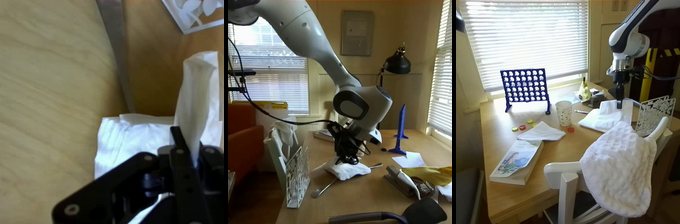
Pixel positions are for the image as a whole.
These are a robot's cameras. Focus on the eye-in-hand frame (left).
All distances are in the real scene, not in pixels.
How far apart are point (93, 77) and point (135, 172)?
0.119m

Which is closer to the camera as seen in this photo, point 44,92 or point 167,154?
point 167,154

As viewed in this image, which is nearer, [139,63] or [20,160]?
[20,160]

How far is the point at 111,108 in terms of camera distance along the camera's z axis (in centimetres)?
21.7

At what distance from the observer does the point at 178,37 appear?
23.4 centimetres

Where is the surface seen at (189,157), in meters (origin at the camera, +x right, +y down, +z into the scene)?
(0.041, 0.024, 0.118)

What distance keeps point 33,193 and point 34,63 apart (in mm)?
108

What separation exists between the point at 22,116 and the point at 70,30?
3.07 inches

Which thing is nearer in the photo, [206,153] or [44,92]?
[206,153]

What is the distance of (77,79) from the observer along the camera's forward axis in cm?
20.0

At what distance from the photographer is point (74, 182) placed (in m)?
0.217

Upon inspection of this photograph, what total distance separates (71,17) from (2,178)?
5.49 inches

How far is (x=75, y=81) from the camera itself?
0.657 ft

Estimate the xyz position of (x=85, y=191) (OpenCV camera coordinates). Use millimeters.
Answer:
(-11, 33, 97)

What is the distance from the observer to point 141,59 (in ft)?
0.728

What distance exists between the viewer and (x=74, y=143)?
0.689 ft

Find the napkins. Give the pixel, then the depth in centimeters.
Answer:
(194, 83), 15.1 centimeters

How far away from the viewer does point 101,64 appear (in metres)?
0.206
